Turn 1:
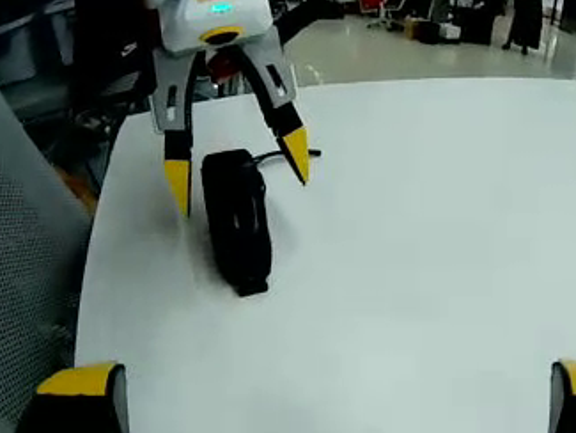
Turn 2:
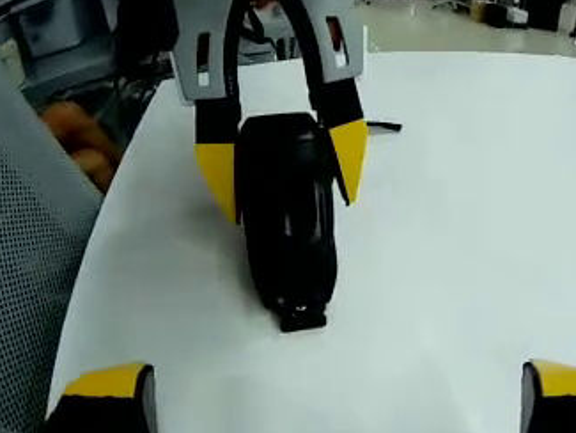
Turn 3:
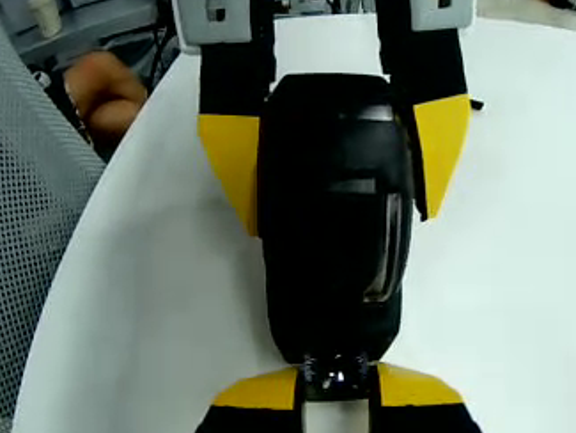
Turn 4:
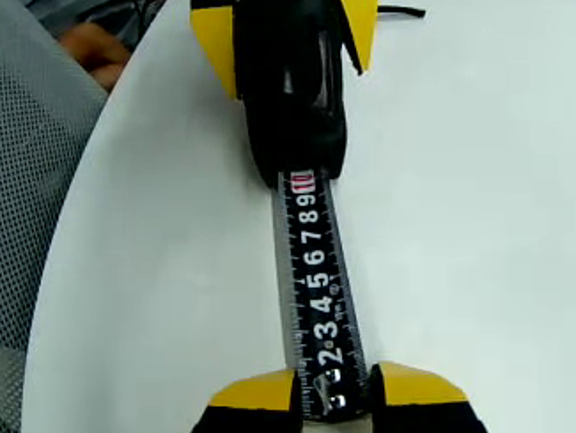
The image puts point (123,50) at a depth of 32.9 inches.
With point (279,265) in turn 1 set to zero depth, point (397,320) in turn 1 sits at -2.0 inches.
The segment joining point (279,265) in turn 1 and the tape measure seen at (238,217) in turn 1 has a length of 2.5 inches.
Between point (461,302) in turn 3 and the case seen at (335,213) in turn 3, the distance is 3.3 inches.
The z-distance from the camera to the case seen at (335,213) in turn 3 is 4.1 inches.
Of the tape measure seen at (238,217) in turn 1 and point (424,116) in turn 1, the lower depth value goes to the tape measure seen at (238,217) in turn 1.
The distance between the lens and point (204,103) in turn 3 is 4.5 inches.
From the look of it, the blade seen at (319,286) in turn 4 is 5.3 inches from the camera.
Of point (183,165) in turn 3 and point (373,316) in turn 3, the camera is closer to point (373,316) in turn 3.
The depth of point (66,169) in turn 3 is 8.8 inches.
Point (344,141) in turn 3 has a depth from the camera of 4.0 inches.
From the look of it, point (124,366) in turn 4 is 5.6 inches from the camera.
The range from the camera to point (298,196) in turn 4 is 6.4 inches.
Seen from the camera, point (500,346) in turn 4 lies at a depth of 4.7 inches.
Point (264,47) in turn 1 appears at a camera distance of 10.5 inches.
